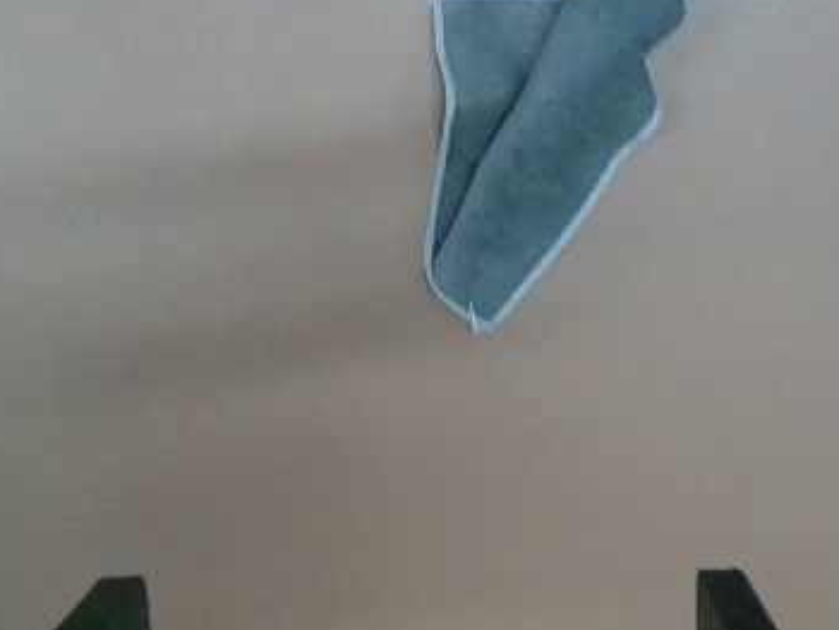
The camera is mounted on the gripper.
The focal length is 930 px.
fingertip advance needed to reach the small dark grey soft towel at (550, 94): 14.1in
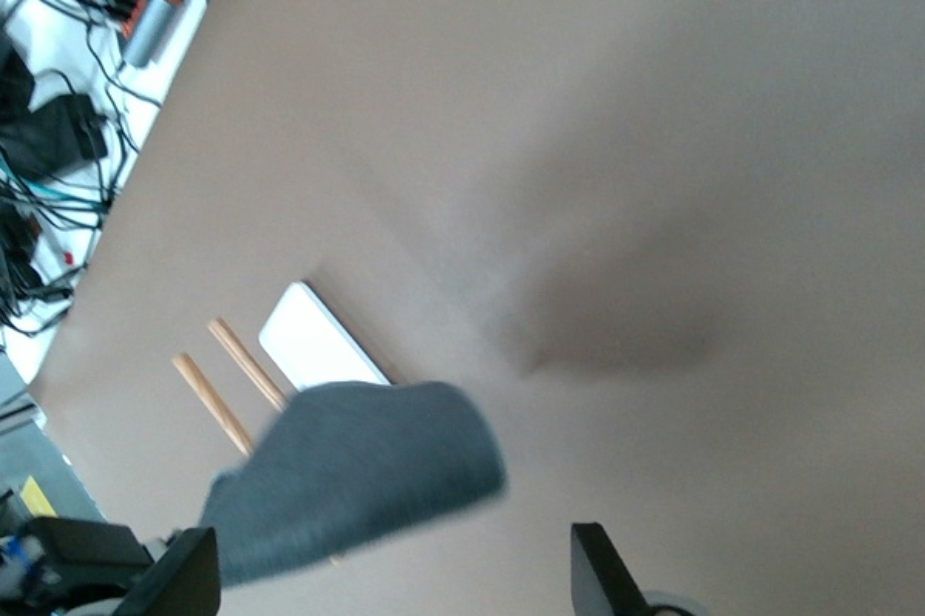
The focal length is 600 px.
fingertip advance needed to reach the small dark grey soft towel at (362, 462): 3.9in
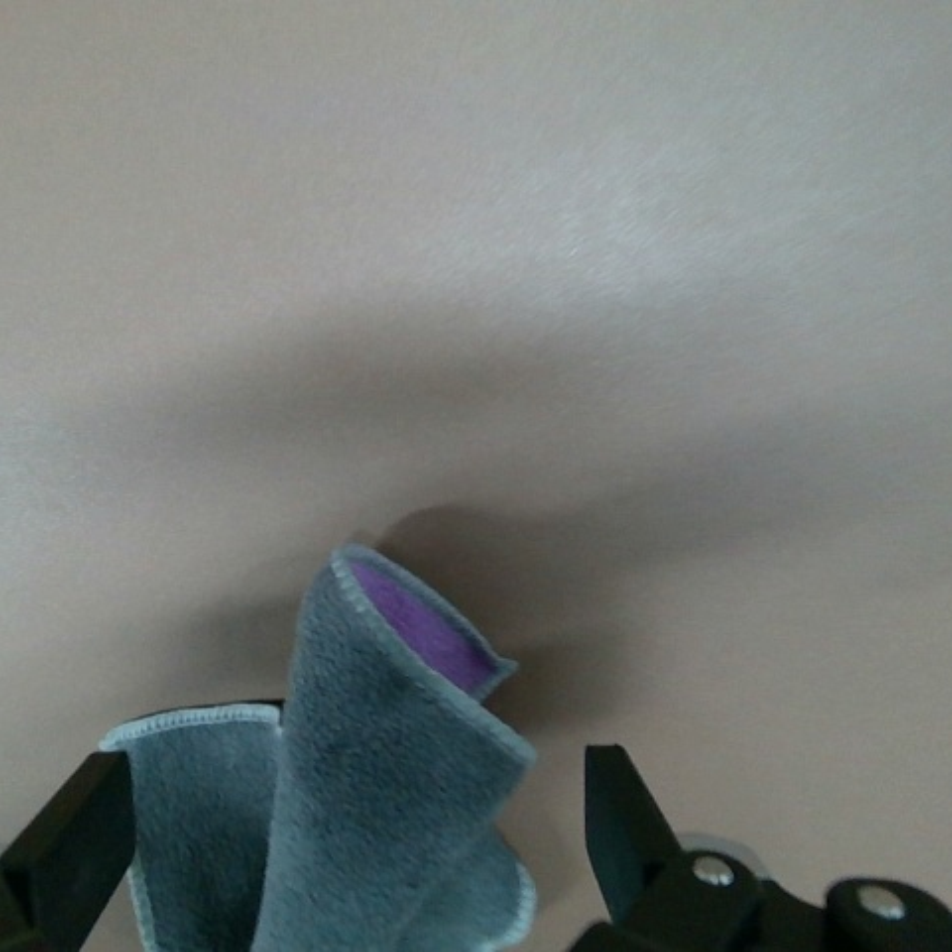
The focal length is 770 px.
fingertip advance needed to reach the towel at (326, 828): 1.1in
